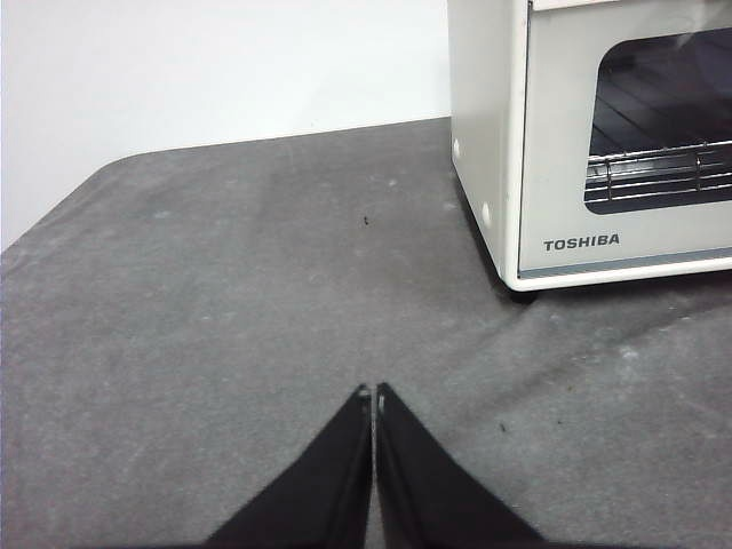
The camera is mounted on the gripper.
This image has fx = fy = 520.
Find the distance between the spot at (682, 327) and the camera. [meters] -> Approximately 0.299 m.
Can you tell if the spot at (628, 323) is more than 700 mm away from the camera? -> Nope.
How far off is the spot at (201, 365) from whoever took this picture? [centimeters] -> 32.2 cm, roughly.
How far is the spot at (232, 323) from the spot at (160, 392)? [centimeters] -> Around 6.8 cm, point to point.
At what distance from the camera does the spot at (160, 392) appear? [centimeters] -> It's 30.5 cm away.
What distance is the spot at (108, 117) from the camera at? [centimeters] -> 67.2 cm from the camera.
